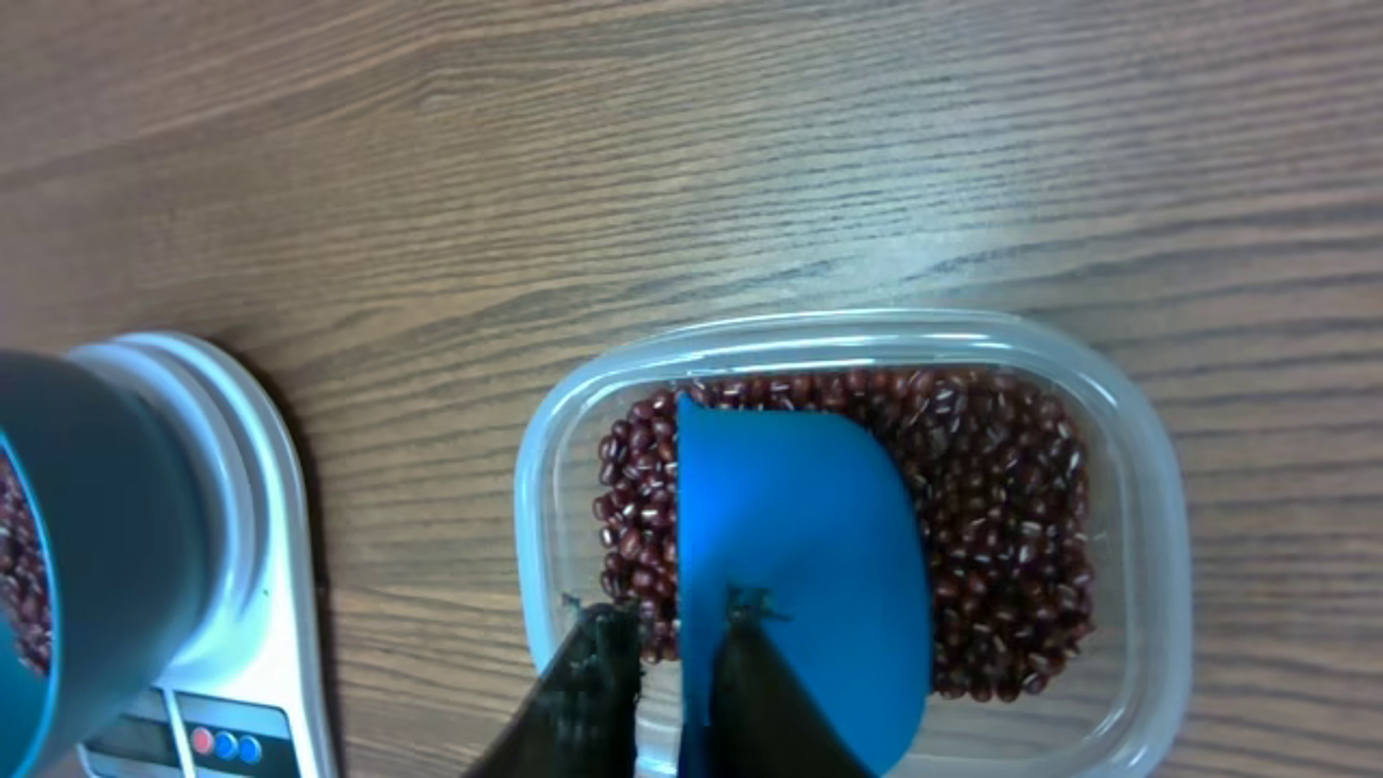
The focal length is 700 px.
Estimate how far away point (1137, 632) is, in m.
0.153
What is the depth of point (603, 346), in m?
0.260
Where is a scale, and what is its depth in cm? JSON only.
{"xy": [227, 720], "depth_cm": 30.9}
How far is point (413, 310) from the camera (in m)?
0.286
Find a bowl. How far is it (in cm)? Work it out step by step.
Position in the image: (94, 452)
Opposite edges: (104, 383), (104, 722)
Size in pixels = 722 - 383 = 339 px
Actual size ≈ 11.9 cm
Distance = focal length · actual size / size in pixels = 700 · 11.9 / 339 = 24.6 cm
